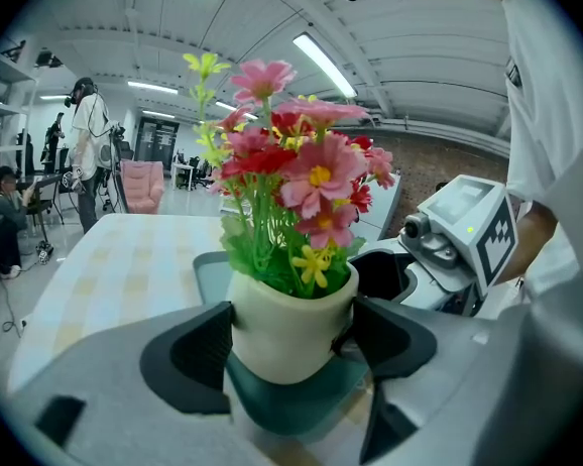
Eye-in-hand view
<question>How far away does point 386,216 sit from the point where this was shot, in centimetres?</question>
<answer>202.8 cm</answer>
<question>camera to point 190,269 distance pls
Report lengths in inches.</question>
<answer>7.5 in</answer>
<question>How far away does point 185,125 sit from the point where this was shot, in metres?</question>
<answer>4.077 m</answer>
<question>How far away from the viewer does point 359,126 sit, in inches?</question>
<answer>103.7 in</answer>
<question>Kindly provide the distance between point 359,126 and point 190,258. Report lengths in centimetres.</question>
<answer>368.1 cm</answer>
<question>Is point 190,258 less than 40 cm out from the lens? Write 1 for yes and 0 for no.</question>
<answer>1</answer>
